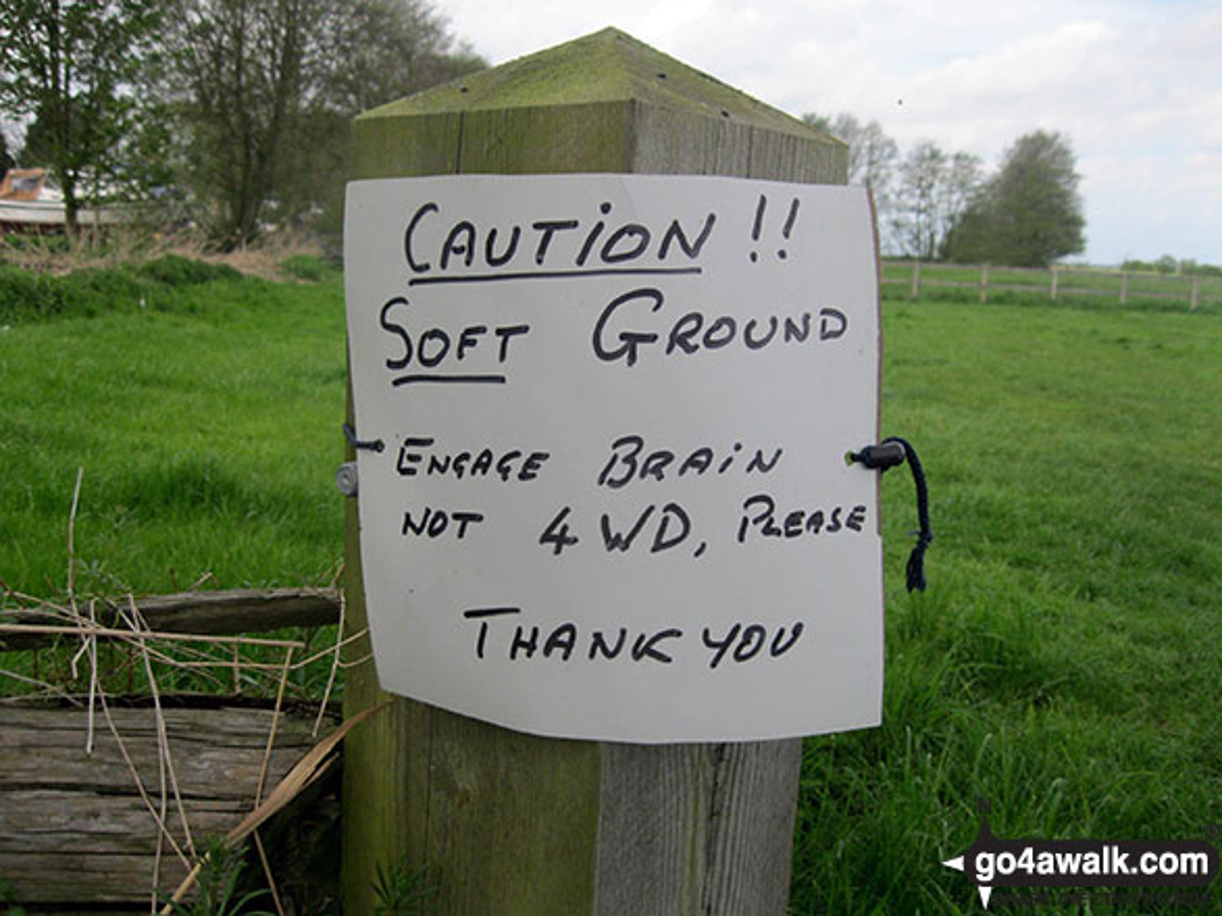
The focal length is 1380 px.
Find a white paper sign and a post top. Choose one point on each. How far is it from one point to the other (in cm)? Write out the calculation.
White paper sign: at (621, 450), depth ≈ 51.7 cm
Post top: at (598, 82), depth ≈ 51.8 cm
Difference in the image plane ≈ 13.8 cm
Depth difference = 51.8 - 51.7 = 0.1 cm
Distance = √(difference in the image plane² + depth difference²) = √(13.8² + 0.1²) = 13.8 cm
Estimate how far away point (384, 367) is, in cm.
55.4
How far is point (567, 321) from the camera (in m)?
0.514
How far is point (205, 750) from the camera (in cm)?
63.2
